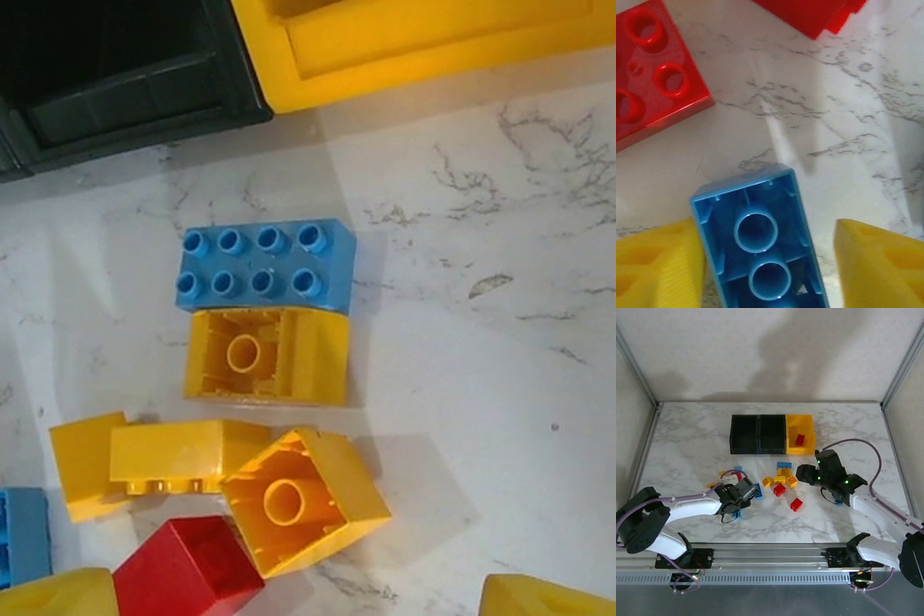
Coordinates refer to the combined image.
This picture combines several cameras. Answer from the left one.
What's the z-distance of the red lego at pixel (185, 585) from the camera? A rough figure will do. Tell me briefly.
Looks like 203 mm.
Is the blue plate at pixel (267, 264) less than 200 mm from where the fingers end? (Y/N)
Y
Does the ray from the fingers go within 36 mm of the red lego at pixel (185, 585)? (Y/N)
N
